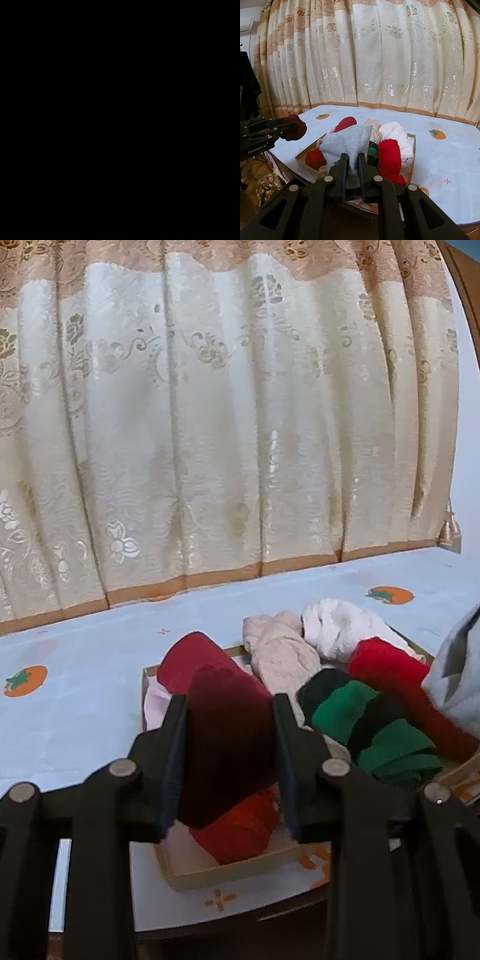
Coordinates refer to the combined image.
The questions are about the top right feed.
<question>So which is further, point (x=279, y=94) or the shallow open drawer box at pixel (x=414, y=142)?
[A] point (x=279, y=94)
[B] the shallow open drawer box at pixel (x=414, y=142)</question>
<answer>[A] point (x=279, y=94)</answer>
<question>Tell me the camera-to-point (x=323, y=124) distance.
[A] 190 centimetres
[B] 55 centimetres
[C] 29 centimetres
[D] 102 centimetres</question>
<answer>[B] 55 centimetres</answer>
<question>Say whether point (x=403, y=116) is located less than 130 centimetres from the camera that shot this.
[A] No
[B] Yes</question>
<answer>[B] Yes</answer>
